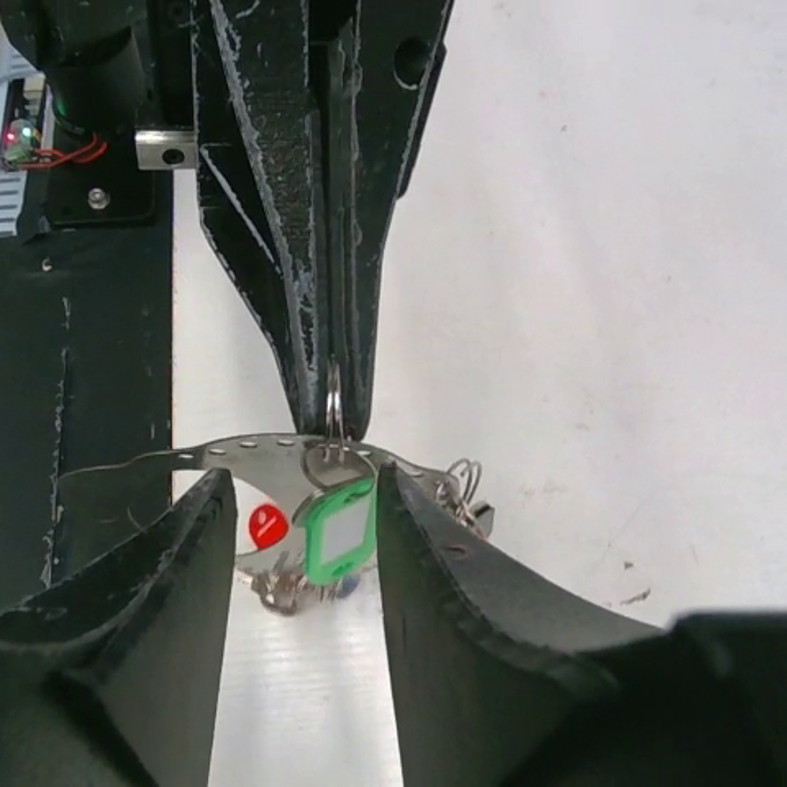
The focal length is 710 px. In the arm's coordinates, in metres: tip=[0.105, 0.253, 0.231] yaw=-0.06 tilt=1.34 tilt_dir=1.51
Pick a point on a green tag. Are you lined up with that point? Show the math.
Green tag: pixel (341, 515)
Going straight down, the gripper lands at: (305, 514)
Offset right in the picture ≈ 0.009 m
Offset up in the picture ≈ 0.000 m
Picture right, in the arm's axes = (cos(yaw), sin(yaw)) = (cos(-0.06), sin(-0.06)) = (0.998, -0.060)
Picture up, in the arm's axes = (-sin(yaw), cos(yaw)) = (0.060, 0.998)
Move = offset right · picture right + offset up · picture up = 0.009 · (0.998, -0.060) + 0.000 · (0.060, 0.998) = (0.009, -0.001) m
Goal = tip + move = (0.105, 0.253) + (0.009, -0.001) = (0.114, 0.252) m
Length of the move = √(0.009² + (-0.001)²) = 0.009 m
Lined up (within 0.02 m)? 0.009 < 0.02, so yes
